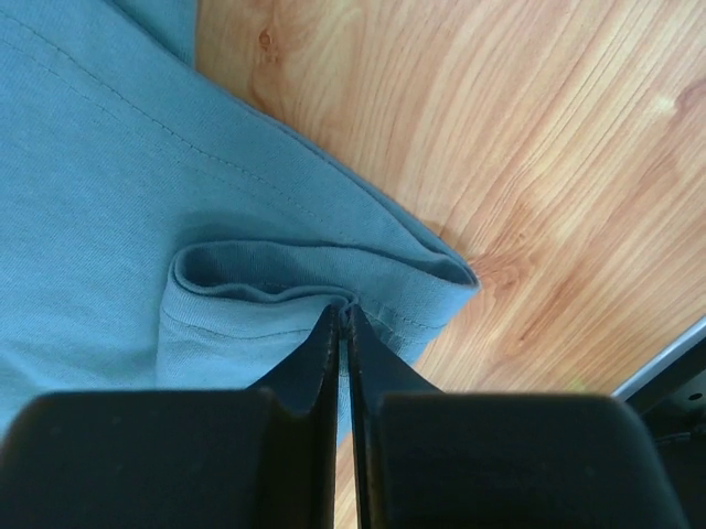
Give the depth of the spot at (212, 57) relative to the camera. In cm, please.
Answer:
Maybe 10.7 cm.
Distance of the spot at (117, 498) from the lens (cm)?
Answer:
The camera is 3.0 cm from the spot at (117, 498).
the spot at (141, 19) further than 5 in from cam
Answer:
no
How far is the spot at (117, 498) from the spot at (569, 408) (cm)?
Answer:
Roughly 3.5 cm in a straight line.
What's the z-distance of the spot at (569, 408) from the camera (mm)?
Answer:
About 34 mm from the camera.
